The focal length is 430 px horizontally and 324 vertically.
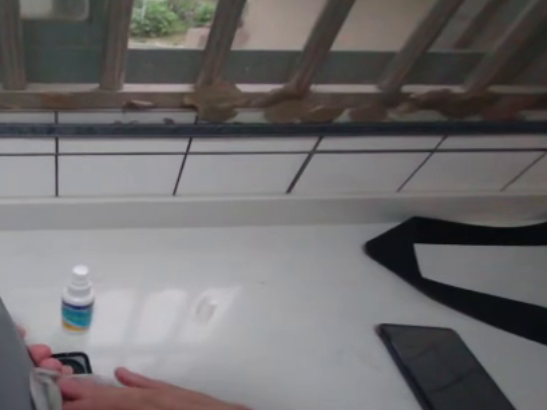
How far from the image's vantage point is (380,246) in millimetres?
634

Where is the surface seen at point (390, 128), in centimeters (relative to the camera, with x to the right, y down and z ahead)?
(11.2, -11.0, 60.6)

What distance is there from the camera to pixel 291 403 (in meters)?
0.398

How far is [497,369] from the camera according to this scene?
0.498 meters

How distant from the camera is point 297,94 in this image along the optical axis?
1.740 feet

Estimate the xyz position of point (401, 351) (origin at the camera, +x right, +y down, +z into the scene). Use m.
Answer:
(0.115, 0.191, 0.489)

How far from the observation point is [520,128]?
68.5 centimetres

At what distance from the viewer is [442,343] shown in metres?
0.513

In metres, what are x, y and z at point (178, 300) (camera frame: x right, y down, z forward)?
(-0.094, 0.137, 0.463)

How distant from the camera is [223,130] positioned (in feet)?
1.676

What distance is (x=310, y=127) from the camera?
564 millimetres

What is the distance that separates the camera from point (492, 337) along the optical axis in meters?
0.545
